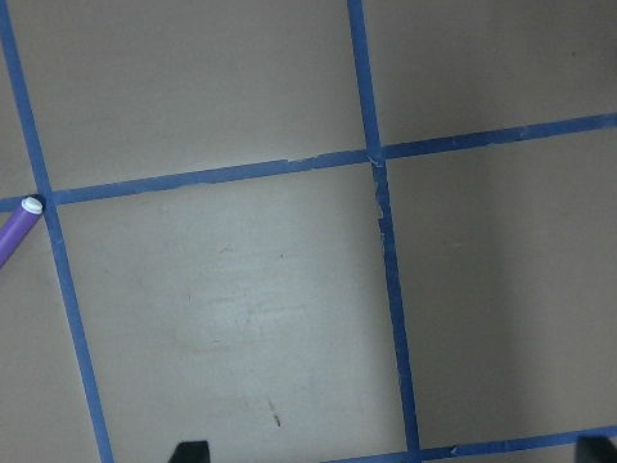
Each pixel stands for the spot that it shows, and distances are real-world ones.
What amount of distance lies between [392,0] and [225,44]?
0.386ft

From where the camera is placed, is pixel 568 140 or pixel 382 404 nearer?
pixel 568 140

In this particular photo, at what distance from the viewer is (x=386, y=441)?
46.3cm

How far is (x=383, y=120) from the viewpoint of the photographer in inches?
16.42

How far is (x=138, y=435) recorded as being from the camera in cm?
47.4

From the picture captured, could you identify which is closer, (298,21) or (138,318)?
(298,21)

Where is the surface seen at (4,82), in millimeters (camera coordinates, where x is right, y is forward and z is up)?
(-211, 429, 104)

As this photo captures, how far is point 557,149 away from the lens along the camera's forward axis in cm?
41.3

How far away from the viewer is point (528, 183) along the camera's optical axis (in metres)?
0.419

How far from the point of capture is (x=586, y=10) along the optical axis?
394 millimetres

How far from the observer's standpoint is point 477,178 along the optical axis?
42.0 cm

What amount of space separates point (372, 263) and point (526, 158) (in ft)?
0.436

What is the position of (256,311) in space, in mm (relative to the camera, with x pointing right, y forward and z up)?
(-39, 449, -60)

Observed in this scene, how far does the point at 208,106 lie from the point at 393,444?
0.957ft

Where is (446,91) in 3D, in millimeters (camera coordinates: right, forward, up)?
(96, 411, 97)

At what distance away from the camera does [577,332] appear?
1.434ft

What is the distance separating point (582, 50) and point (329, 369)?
292 mm

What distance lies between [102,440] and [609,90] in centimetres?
46.0

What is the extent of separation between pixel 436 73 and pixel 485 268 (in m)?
0.144

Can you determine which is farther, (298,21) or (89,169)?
(89,169)

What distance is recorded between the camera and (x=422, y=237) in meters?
0.431
